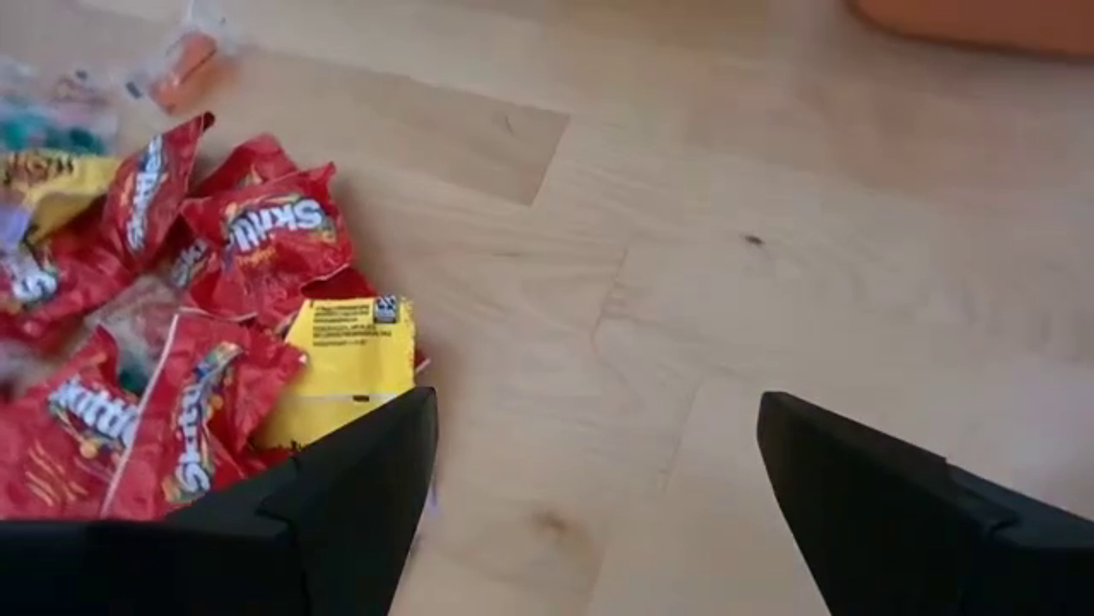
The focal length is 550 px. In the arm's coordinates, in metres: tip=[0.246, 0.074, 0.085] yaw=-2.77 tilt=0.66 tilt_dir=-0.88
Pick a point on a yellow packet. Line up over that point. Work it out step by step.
Yellow packet: pixel (55, 180)
Where the gripper would land: (643, 429)
Offset right in the image ≈ -0.275 m
Offset up in the image ≈ 0.119 m
Image right, in the arm's axes = (cos(yaw), sin(yaw)) = (cos(-2.77), sin(-2.77)) = (-0.932, -0.363)
Image up, in the arm's axes = (-sin(yaw), cos(yaw)) = (0.363, -0.932)
Move = offset right × image right + offset up × image up = -0.275 × (-0.932, -0.363) + 0.119 × (0.363, -0.932) = (0.299, -0.011) m
New position = tip + move = (0.246, 0.074) + (0.299, -0.011) = (0.545, 0.063) m
Distance to move = √(0.299² + (-0.011)²) = 0.299 m
Lined up to begin with (within 0.02 m)? 0.299 ≥ 0.02, so no
